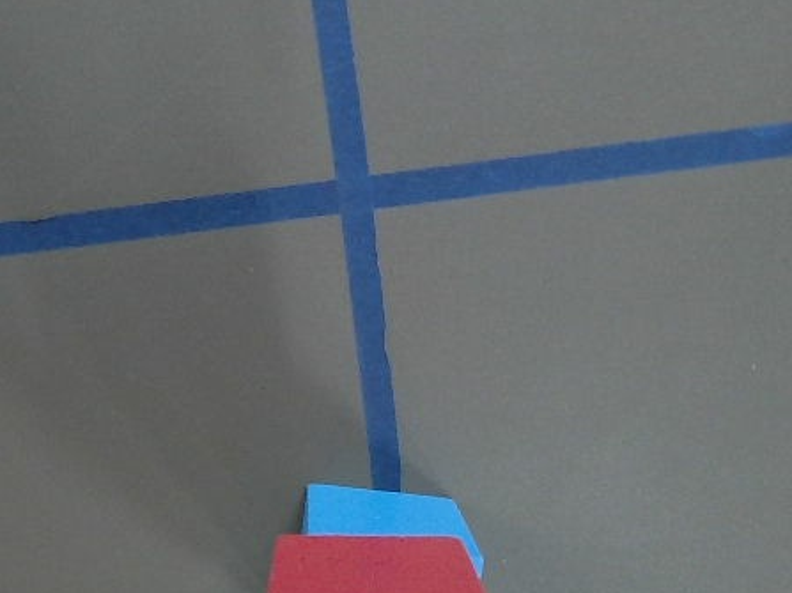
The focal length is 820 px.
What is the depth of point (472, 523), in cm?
27.1
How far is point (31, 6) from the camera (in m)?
0.234
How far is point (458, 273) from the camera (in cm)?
25.4
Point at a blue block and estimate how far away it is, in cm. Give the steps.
Pixel: (335, 508)
Opposite edges: (306, 499), (474, 538)
Apparent size = sqrt((474 - 306)**2 + (538 - 499)**2) = 172 px
Actual size ~ 5.2 cm
Distance from the camera = focal length * actual size / apparent size = 820 * 5.2 / 172 = 24.8 cm
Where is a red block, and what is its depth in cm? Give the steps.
Pixel: (344, 576)
Opposite edges: (271, 579), (476, 574)
Apparent size = sqrt((476 - 271)**2 + (579 - 574)**2) = 205 px
Actual size ~ 4.9 cm
Distance from the camera = focal length * actual size / apparent size = 820 * 4.9 / 205 = 19.6 cm
